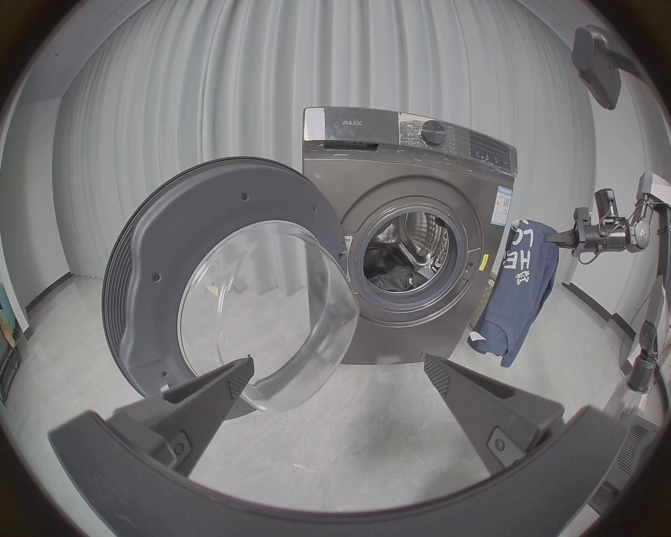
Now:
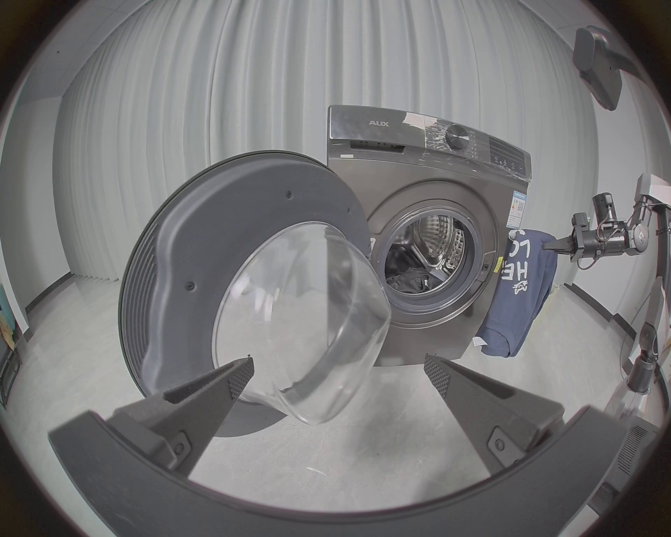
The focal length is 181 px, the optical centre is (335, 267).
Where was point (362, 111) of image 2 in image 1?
[336, 111]
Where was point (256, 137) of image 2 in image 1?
[246, 139]
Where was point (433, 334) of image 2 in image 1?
[418, 332]
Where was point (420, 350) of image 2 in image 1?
[406, 349]
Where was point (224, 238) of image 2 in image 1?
[185, 236]
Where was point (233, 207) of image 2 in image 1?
[192, 210]
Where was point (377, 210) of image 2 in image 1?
[354, 208]
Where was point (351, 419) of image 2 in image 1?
[334, 416]
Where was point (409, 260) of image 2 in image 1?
[397, 259]
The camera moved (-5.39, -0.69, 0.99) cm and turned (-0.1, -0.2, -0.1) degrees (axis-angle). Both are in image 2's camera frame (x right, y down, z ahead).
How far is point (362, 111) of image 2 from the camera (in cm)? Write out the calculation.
Match in image 1: (336, 111)
Lens distortion: too large to triangulate
Depth by eye ≈ 31.0 cm
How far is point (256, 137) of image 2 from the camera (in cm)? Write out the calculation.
Match in image 1: (246, 139)
Lens distortion: too large to triangulate
Depth by eye ≈ 72.5 cm
